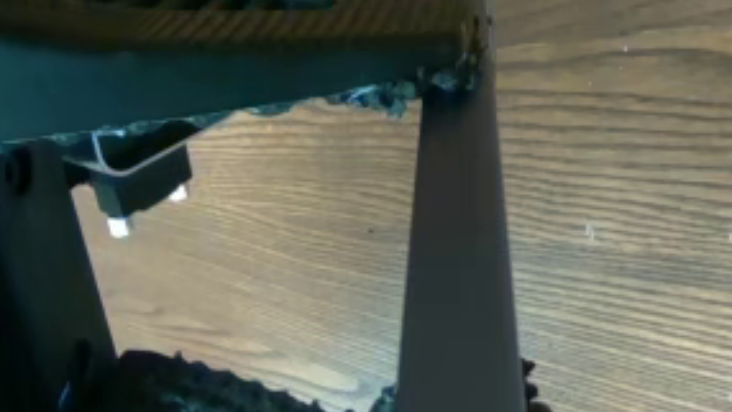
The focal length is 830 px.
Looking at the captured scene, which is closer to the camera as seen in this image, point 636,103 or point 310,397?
point 636,103

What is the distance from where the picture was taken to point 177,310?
2.093 ft

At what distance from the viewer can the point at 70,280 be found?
15.6 centimetres

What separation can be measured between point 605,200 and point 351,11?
7.88 inches

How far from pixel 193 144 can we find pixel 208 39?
44.6 cm

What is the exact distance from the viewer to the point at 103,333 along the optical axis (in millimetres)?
167

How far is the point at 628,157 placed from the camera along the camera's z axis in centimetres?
25.7

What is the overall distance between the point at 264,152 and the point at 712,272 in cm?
26.3

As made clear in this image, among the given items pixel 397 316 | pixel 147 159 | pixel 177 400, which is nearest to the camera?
pixel 177 400

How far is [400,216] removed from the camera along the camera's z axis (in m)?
0.370

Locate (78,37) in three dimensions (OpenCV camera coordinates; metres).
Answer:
(-0.026, -0.015, 0.078)

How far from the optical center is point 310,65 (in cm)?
8.4

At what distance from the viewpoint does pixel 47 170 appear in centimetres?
14.8

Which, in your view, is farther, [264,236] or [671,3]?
[264,236]

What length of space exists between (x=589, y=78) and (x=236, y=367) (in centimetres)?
38.8

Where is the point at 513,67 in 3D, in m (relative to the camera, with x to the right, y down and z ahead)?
(0.052, -0.048, 0.285)

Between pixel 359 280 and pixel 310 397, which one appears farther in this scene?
pixel 310 397

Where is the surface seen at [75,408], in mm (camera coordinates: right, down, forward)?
(-50, 35, 157)

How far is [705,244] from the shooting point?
24.4 cm

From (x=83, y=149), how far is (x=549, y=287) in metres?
0.190

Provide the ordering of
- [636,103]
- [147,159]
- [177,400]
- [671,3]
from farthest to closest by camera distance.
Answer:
[636,103] → [671,3] → [147,159] → [177,400]

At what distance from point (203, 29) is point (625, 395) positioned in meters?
0.253

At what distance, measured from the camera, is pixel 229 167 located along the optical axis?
0.491m
